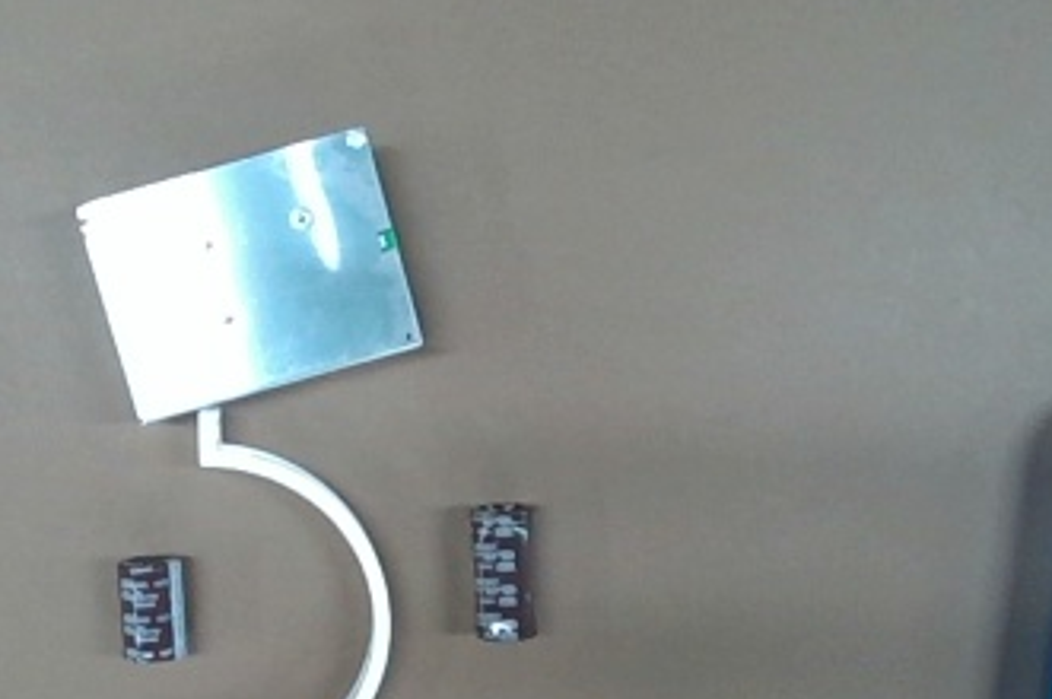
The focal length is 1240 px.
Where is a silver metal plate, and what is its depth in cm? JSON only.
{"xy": [255, 271], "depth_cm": 53.7}
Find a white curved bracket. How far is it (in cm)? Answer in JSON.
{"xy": [217, 459], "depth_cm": 56.1}
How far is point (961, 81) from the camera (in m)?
0.57
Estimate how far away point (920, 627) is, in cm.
60.5
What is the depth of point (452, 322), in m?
0.58
